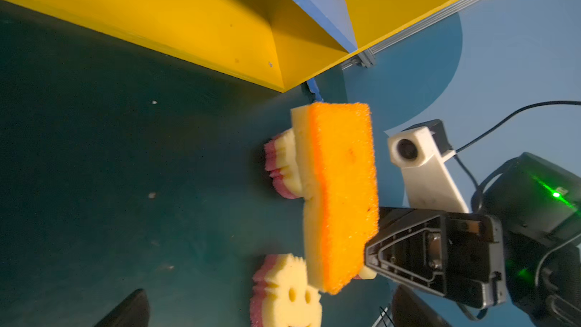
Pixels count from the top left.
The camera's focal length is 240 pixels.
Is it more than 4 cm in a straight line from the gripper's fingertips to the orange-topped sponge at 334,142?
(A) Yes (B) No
(A) Yes

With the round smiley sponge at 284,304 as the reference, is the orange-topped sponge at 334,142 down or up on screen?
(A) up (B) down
(A) up

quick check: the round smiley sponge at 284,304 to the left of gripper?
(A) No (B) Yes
(A) No

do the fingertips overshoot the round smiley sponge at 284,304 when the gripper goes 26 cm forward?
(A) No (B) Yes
(B) Yes

